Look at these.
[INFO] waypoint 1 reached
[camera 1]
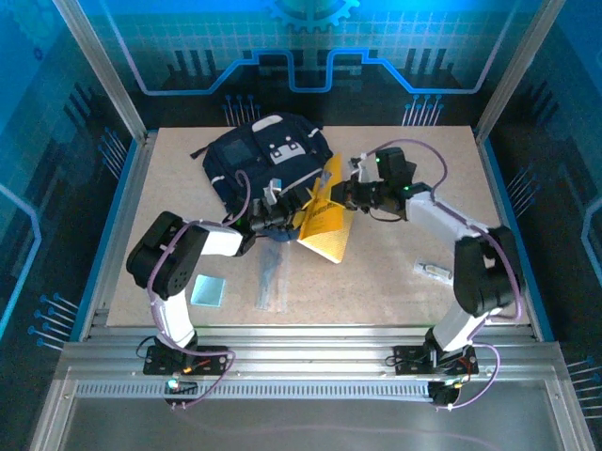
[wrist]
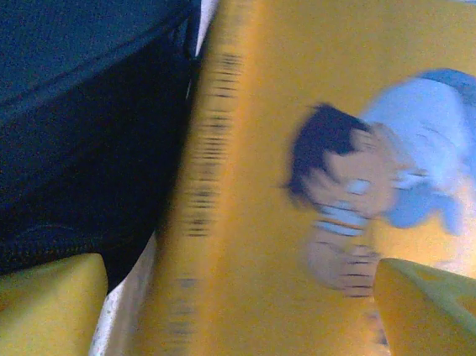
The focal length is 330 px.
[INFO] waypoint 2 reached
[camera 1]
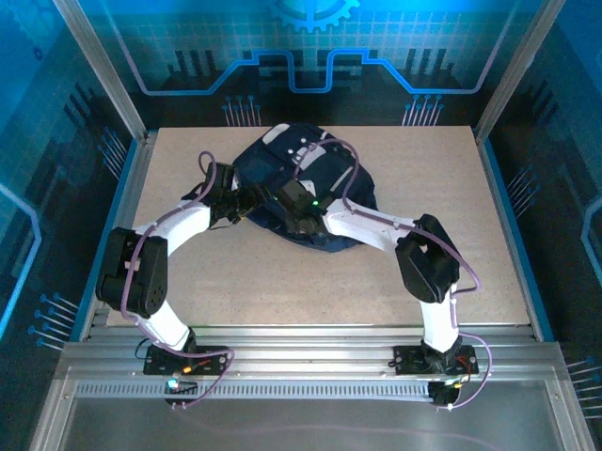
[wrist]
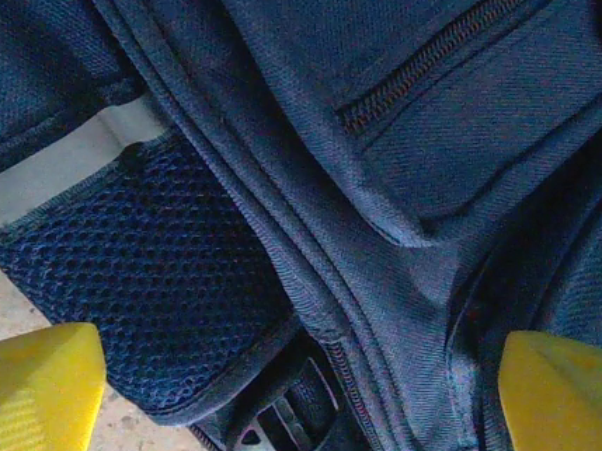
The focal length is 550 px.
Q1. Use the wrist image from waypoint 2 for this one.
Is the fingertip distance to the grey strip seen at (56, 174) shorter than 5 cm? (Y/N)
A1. N

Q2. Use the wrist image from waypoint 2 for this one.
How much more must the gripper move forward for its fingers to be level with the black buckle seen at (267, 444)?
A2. 3 cm

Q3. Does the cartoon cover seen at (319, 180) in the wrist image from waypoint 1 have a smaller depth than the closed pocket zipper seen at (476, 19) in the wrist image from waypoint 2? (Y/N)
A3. Y

